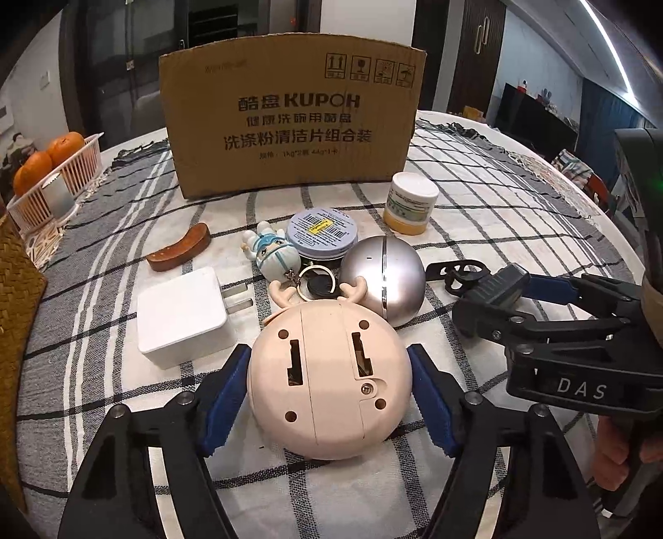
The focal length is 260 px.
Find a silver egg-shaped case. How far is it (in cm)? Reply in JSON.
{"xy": [383, 282], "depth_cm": 13.0}
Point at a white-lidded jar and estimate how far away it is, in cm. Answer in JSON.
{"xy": [412, 203], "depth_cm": 17.8}
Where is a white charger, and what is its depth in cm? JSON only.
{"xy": [182, 315], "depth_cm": 11.5}
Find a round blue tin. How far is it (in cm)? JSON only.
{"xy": [321, 234], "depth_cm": 16.5}
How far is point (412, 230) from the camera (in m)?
0.197
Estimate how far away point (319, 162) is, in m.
0.219
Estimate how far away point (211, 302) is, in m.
0.122
